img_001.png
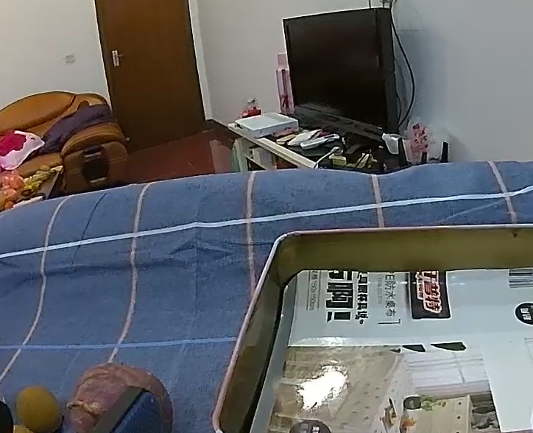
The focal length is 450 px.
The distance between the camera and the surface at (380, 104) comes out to 1.5 m.
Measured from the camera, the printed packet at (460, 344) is 0.2 m away.
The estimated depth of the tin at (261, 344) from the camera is 0.2 m.
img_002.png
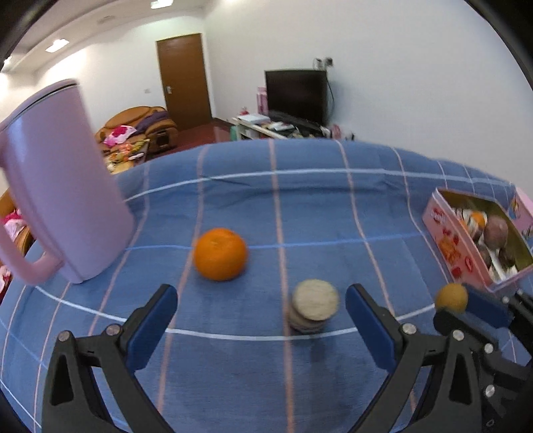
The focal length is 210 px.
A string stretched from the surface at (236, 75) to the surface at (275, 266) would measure 3.1 m.
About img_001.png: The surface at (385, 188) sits 0.3 m from the camera.
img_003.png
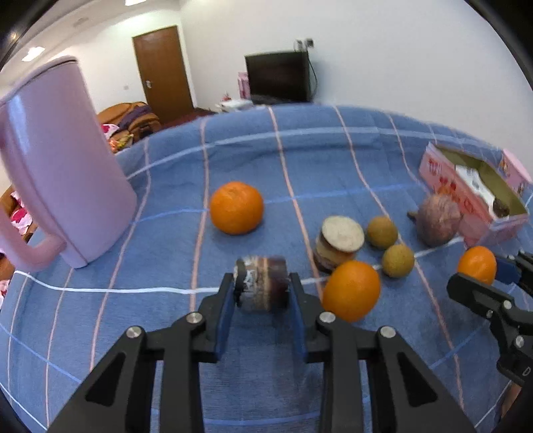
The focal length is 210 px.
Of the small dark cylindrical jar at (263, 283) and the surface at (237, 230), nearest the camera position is the small dark cylindrical jar at (263, 283).
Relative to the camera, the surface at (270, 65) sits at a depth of 1.3 m.
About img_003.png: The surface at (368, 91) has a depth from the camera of 0.9 m.
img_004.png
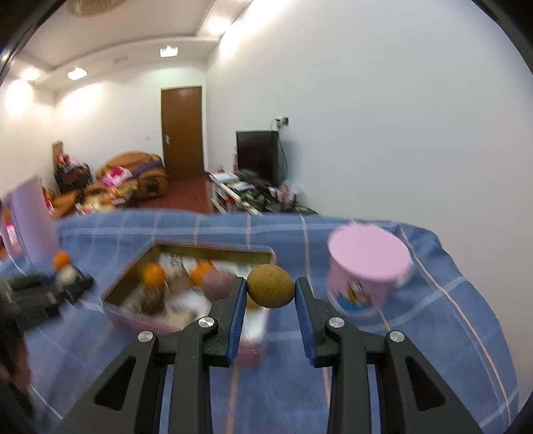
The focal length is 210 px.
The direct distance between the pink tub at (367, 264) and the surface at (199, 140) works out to 4.5 m.
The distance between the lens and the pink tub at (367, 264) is 0.2 m.
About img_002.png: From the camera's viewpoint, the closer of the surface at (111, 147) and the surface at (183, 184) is the surface at (183, 184).
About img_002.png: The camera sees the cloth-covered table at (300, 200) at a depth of 0.2 m.
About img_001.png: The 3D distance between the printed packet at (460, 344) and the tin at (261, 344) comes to 0.1 m.
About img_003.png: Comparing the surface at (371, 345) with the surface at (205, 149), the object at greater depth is the surface at (205, 149).
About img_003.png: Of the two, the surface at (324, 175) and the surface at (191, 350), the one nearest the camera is the surface at (191, 350).
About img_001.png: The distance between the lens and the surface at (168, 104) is 4.3 m.
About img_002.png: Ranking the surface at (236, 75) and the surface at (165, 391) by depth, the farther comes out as the surface at (236, 75).
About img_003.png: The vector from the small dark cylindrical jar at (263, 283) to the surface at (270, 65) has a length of 1.8 m.
